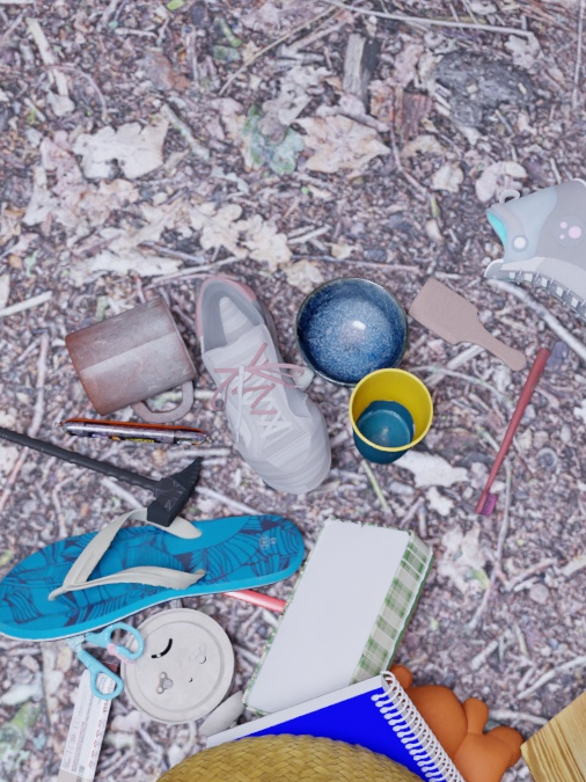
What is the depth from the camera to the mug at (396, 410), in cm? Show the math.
Edge pixels: (389, 368), (389, 463)
Physical size across the line of sight ≈ 9.3 cm
Apparent size = 463 - 368 = 95 px
Focal length ≈ 1060 px
Distance from the camera = focal length × physical size / apparent size = 1060 × 9.3 / 95 = 103.8 cm
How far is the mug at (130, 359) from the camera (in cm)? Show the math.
Edge pixels: (123, 311), (169, 421)
Physical size across the line of sight ≈ 11.8 cm
Apparent size = √((169 - 123)² + (421 - 311)²) = 119 px
Distance from the camera = focal length × physical size / apparent size = 1060 × 11.8 / 119 = 105.1 cm
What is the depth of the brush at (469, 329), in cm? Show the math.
Edge pixels: (417, 293), (524, 368)
Physical size across the line of sight ≈ 13.7 cm
Apparent size = √((524 - 417)² + (368 - 293)²) = 131 px
Distance from the camera = focal length × physical size / apparent size = 1060 × 13.7 / 131 = 110.9 cm
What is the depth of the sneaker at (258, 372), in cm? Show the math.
Edge pixels: (219, 275), (302, 494)
Physical size across the line of sight ≈ 22.4 cm
Apparent size = √((302 - 219)² + (494 - 275)²) = 234 px
Distance from the camera = focal length × physical size / apparent size = 1060 × 22.4 / 234 = 101.5 cm
